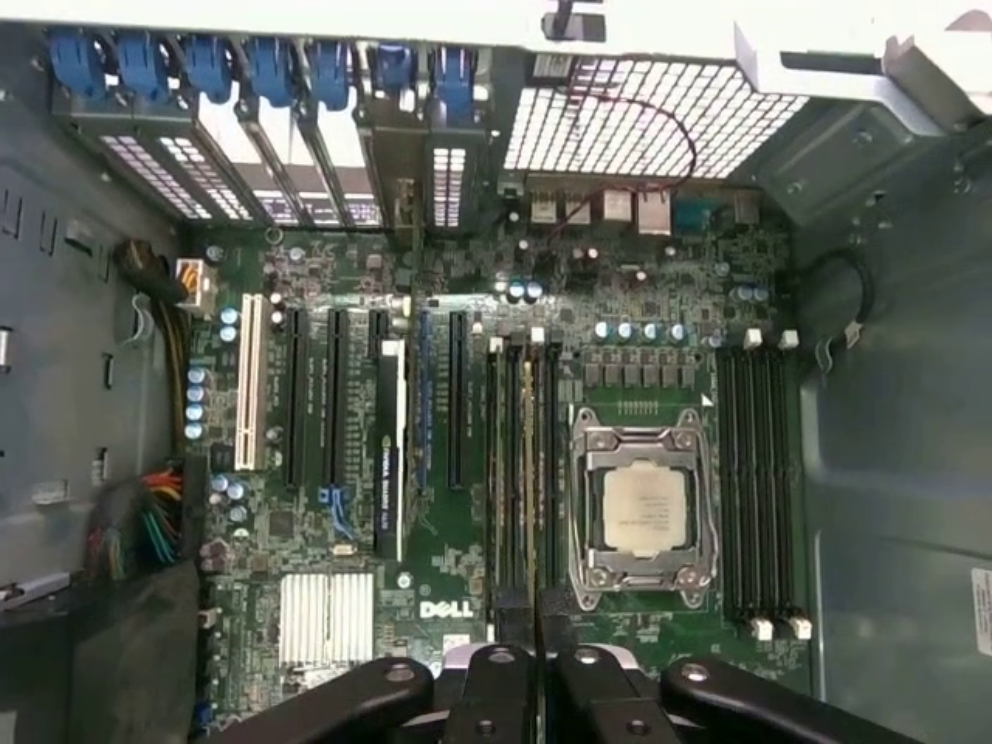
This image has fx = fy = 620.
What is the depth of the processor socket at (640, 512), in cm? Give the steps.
True size ≈ 8.2 cm
Opposite edges: (638, 428), (643, 589)
Size in the image = √((643 - 638)² + (589 - 428)²) = 161 px
Depth = focal length · true size / size in the image = 620 · 8.2 / 161 = 31.6 cm
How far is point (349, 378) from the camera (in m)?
0.31
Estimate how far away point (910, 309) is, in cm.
25.9
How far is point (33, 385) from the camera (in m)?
0.20
